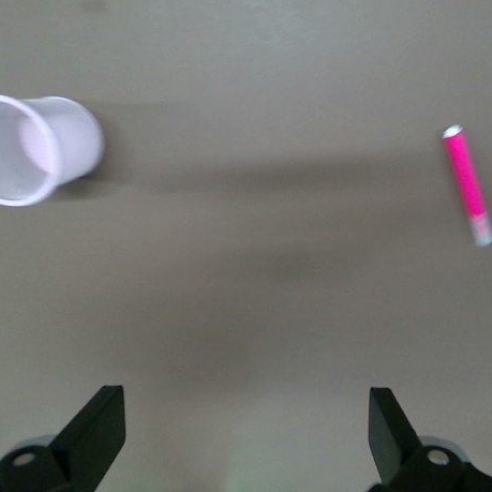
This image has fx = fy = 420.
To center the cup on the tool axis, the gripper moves 0.252 m to the left and 0.130 m up.
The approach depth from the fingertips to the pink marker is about 0.266 m.
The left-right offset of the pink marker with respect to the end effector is 0.209 m to the right.
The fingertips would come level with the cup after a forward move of 0.256 m.
